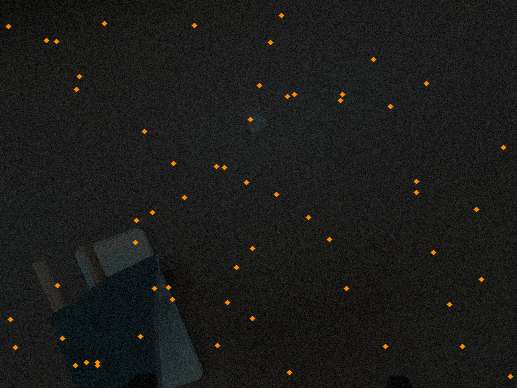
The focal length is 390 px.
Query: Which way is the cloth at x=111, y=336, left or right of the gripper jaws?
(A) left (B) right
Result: (A) left
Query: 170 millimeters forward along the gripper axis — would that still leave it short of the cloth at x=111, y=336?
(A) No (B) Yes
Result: (B) Yes
